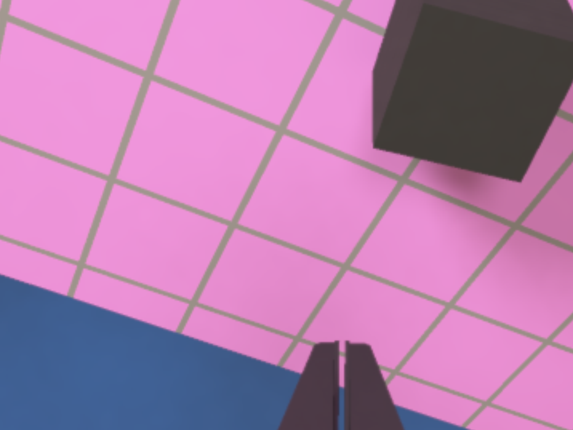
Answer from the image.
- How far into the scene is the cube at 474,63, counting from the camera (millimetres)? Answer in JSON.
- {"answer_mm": 177}
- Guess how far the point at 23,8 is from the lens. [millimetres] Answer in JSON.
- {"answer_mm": 223}
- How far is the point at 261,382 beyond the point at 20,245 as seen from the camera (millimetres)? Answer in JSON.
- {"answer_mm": 1257}
